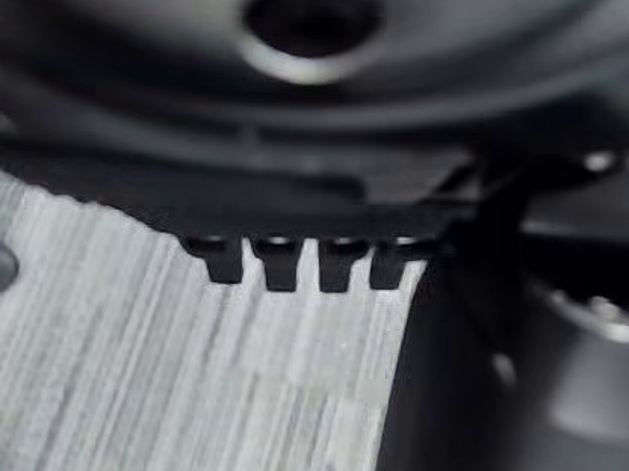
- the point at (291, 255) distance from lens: 11.0 cm.
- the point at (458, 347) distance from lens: 4.7 cm.
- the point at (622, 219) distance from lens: 4.5 cm.
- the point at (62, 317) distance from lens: 47.3 cm.
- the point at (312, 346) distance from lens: 56.0 cm.
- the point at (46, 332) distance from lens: 46.5 cm.
